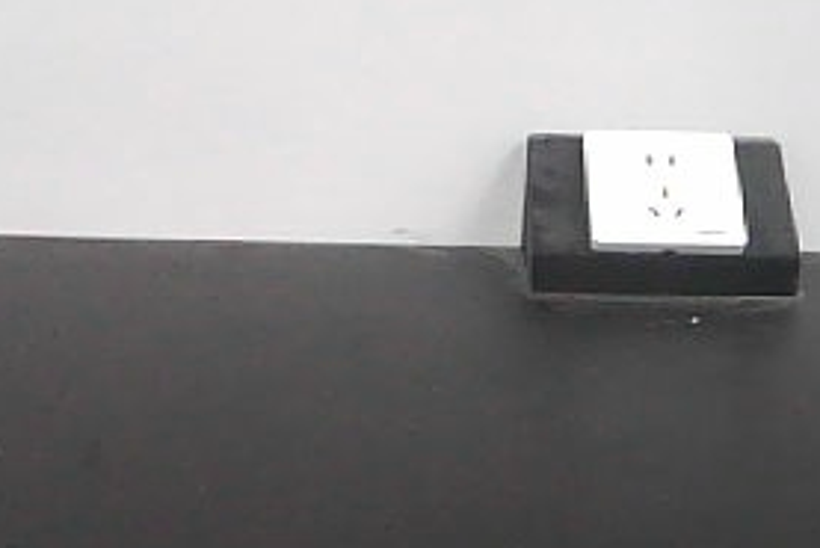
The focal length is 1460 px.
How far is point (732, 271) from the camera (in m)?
0.783
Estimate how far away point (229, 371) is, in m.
0.676
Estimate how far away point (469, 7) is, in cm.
81.8
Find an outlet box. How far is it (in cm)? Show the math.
Position in the image: (664, 185)
Opposite edges: (587, 192), (741, 192)
Size in pixels = 741 − 587 = 154 px
Real size ≈ 8.5 cm
Distance from the camera = focal length × real size / size in pixels = 1460 × 8.5 / 154 = 80.6 cm
